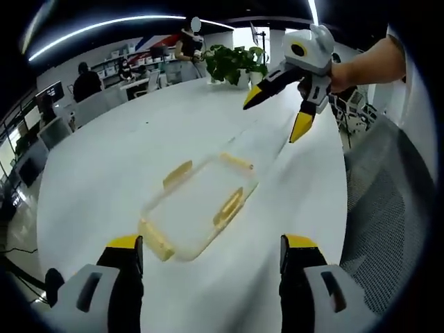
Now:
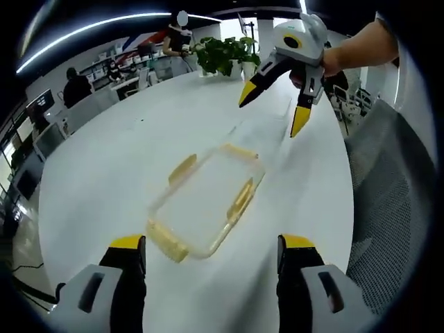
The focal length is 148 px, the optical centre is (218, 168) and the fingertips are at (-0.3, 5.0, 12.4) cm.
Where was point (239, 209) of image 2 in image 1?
[226, 217]
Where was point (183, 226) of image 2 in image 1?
[172, 228]
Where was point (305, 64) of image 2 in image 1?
[312, 74]
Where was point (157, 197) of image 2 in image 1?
[150, 198]
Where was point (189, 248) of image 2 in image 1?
[175, 248]
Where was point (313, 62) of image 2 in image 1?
[319, 71]
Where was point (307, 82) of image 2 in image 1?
[312, 90]
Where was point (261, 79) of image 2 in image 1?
[267, 84]
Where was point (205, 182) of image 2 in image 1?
[198, 188]
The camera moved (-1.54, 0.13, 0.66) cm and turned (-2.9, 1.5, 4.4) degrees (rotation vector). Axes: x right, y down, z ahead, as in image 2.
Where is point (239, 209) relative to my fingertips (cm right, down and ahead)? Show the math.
Same point in image 1: (226, 217)
Lens distortion: small
Without the rotation = (226, 217) rotated by (2.9, -1.5, -4.4) degrees = (225, 208)
Shift in x = 225 - 239 = -14 px
Pixels from centre = 225 - 218 = 7 px
Depth = (focal length * move right - pixels from centre * move ahead) / shift = (148 * (-1.54) - 7 * 0.66) / (-14) = (-227.92 - 4.62) / (-14) = -232.54 / (-14) = 16.6 cm
Right of the camera: about 2.4 cm
Down from the camera: about 4.8 cm
Offset = (right, down, depth) - fingertips = (2.4, 4.8, 16.6) - (-0.3, 5.0, 12.4) = (2.7, -0.2, 4.2) cm
Is that point where the fingertips would close? no
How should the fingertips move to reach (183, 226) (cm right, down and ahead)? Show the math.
Same point in image 1: (172, 228)
Lens distortion: too large to triangulate
Depth: about 17.7 cm
Right of the camera: about -4.6 cm
Down from the camera: about 7.6 cm
Offset = (right, down, depth) - fingertips = (-4.6, 7.6, 17.7) - (-0.3, 5.0, 12.4) = (-4.3, 2.6, 5.3) cm
Is that point where the fingertips would close? no
